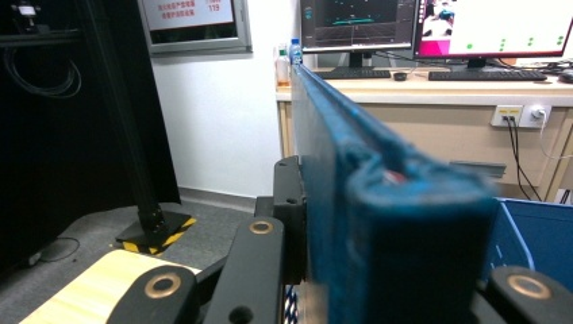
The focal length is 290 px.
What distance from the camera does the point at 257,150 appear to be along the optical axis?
5.298 ft

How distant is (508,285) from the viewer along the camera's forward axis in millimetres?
60

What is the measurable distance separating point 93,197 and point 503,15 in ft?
7.312

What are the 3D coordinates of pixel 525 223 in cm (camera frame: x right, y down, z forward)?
(19.4, 5.0, 23.6)

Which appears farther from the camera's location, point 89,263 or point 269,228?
point 89,263

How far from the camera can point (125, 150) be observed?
1459 millimetres

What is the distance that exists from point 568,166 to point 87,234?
2.376 metres

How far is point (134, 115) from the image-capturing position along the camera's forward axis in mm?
1438

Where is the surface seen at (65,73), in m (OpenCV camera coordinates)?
(-0.987, -0.397, 1.306)

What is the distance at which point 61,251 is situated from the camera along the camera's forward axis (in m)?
1.568

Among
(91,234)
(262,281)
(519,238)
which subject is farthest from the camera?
(91,234)

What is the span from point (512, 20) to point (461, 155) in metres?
0.670

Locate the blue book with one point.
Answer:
(379,203)

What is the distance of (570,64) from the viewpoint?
1.331 m

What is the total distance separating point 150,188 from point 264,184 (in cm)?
61.7

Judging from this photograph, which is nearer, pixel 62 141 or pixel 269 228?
pixel 269 228

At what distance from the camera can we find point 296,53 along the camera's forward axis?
1.463 m

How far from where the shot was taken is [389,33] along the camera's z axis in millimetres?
1507
